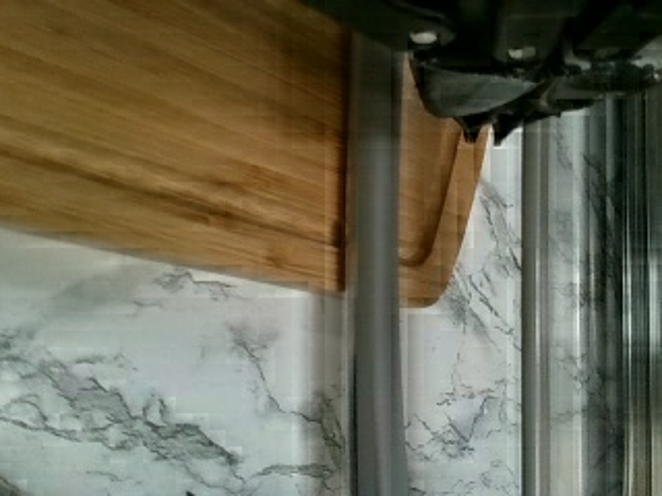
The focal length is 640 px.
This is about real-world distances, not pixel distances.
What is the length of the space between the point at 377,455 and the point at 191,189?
9.8 cm

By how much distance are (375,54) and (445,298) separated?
4.41 inches

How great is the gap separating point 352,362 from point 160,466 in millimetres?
65

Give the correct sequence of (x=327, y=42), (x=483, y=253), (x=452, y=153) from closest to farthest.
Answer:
(x=327, y=42) < (x=452, y=153) < (x=483, y=253)

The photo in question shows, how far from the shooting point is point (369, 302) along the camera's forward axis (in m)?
0.202

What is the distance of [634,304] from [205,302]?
22.6cm

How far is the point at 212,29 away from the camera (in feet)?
0.618

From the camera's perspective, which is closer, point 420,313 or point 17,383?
point 17,383

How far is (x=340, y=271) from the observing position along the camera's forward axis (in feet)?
0.699

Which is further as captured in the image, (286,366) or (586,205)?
(586,205)

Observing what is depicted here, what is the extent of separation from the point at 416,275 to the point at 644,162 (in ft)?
0.535

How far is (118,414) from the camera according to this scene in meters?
0.189

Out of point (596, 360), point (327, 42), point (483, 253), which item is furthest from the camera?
point (596, 360)

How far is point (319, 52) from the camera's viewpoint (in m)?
0.211

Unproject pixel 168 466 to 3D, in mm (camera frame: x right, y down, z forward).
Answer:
(-49, 66, 197)

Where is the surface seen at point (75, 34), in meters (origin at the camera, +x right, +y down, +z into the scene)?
(-0.064, -0.054, 0.166)

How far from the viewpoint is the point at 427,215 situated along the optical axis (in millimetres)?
239

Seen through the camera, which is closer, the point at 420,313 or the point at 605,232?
the point at 420,313

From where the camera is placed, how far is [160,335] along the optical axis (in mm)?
197

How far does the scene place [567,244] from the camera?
0.327m

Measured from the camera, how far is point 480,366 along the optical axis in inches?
11.22

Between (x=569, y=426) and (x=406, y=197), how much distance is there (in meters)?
0.169

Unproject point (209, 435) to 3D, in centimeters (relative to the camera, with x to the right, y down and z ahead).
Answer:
(-3.8, 5.9, 20.6)
